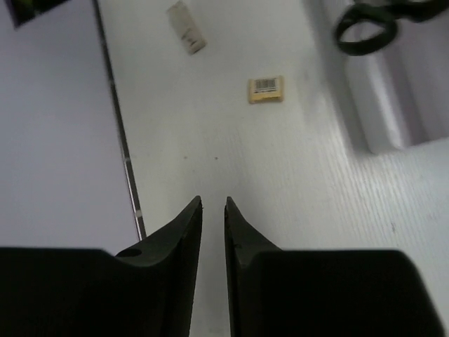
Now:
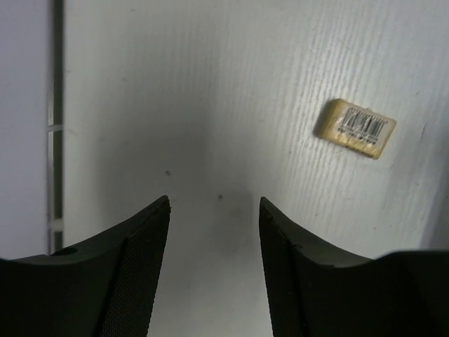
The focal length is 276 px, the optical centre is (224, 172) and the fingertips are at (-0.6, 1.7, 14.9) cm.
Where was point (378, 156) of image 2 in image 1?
[281, 96]
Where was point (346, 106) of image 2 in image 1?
[253, 80]
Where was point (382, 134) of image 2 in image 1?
[277, 84]
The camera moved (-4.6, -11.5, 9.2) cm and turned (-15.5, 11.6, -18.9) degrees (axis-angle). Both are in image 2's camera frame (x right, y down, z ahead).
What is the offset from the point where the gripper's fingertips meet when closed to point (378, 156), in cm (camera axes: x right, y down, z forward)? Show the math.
Match in image 1: (281, 96)
Lens distortion: small
With the camera's turn undone = (281, 96) rotated by (15.5, -11.6, 18.9) degrees = (264, 28)
Shift in y = 28 - 156 = -128 px
Pixels from centre = 28 - 172 = -144 px
Depth = (focal length × move down - pixels from centre × move ahead) / shift = (276 × (-11.5) - (-144) × 9.2) / (-128) = (-3174 - (-1324.8)) / (-128) = -1849.2 / (-128) = 14.4 cm
Right of the camera = (x - centre x) × depth / focal length = (378 - 224) × 14.4 / 276 = 8.0 cm
Down from the camera = (y - centre y) × depth / focal length = (156 - 172) × 14.4 / 276 = -0.8 cm
Offset = (right, down, depth) - fingertips = (8.0, -0.8, 14.4) - (-0.6, 1.7, 14.9) = (8.6, -2.5, -0.5) cm
Between the fingers? no
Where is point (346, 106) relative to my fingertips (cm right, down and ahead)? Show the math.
Match in image 1: (253, 80)
Lens distortion: small
With the camera's turn undone = (253, 80) rotated by (15.5, -11.6, 18.9) degrees = (243, -3)
Shift in y = -3 - 106 = -109 px
Pixels from centre = -3 - 172 = -175 px
Depth = (focal length × move down - pixels from centre × move ahead) / shift = (276 × (-11.5) - (-175) × 9.2) / (-109) = (-3174 - (-1610)) / (-109) = -1564 / (-109) = 14.3 cm
Right of the camera = (x - centre x) × depth / focal length = (346 - 224) × 14.3 / 276 = 6.3 cm
Down from the camera = (y - centre y) × depth / focal length = (106 - 172) × 14.3 / 276 = -3.4 cm
Offset = (right, down, depth) - fingertips = (6.3, -3.4, 14.3) - (-0.6, 1.7, 14.9) = (6.9, -5.1, -0.6) cm
Between the fingers? no
